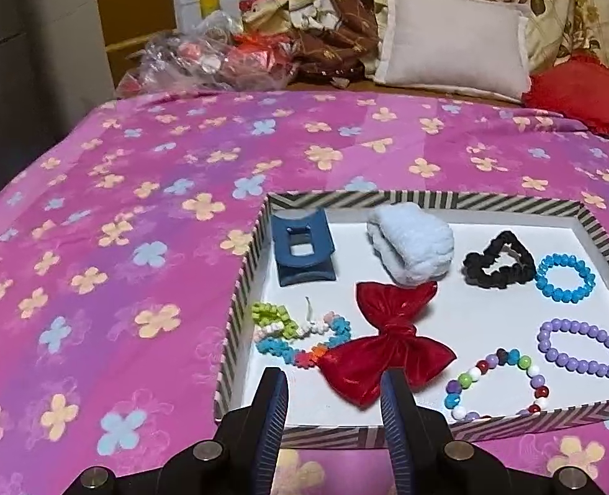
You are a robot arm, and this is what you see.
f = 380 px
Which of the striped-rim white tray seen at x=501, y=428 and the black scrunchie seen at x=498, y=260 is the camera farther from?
The black scrunchie

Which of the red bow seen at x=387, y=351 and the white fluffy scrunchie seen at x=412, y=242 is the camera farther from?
The white fluffy scrunchie

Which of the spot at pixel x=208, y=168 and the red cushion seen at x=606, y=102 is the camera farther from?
The red cushion seen at x=606, y=102

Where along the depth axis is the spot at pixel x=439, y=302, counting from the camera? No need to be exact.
28 cm

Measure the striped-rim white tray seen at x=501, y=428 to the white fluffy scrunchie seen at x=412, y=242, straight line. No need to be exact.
15 cm

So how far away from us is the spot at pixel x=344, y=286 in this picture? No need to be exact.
30 cm

